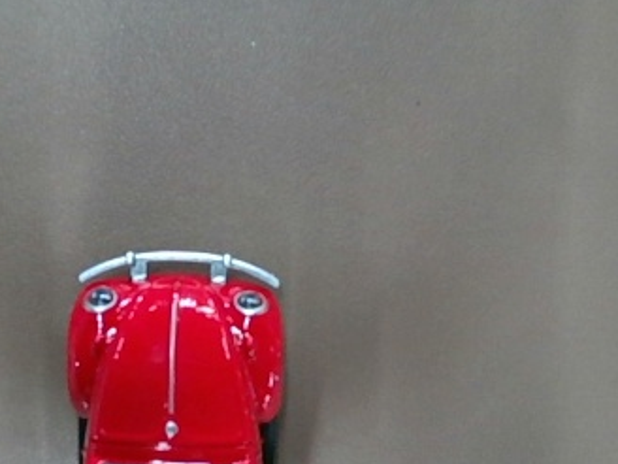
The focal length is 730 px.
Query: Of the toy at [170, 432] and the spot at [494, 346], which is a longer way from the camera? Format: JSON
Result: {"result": "spot at [494, 346]"}
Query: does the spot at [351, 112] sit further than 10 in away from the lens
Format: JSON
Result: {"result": false}
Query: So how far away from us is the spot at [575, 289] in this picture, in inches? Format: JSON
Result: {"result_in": 6.8}
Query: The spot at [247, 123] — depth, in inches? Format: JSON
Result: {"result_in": 6.3}
